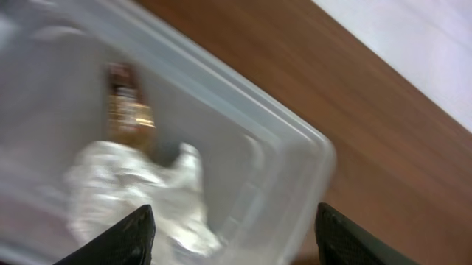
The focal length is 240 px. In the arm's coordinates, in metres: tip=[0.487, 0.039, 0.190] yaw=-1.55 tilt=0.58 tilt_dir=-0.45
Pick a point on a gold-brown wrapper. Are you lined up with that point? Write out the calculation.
Gold-brown wrapper: pixel (129, 110)
Spot straight below the gripper: (191, 172)
Gap right in the image ≈ -0.064 m
Gap up in the image ≈ 0.064 m
Image right, in the arm's axes = (cos(yaw), sin(yaw)) = (cos(-1.55), sin(-1.55)) = (0.021, -1.000)
Image up, in the arm's axes = (-sin(yaw), cos(yaw)) = (1.000, 0.021)
Move = gap right * image right + gap up * image up = -0.064 * (0.021, -1.000) + 0.064 * (1.000, 0.021) = (0.063, 0.065) m
Target = tip + move = (0.487, 0.039) + (0.063, 0.065) = (0.550, 0.104) m
Distance to move = sqrt(0.063^2 + 0.065^2) = 0.091 m
Lined up (within 0.02 m)? 0.091 >= 0.02, so no
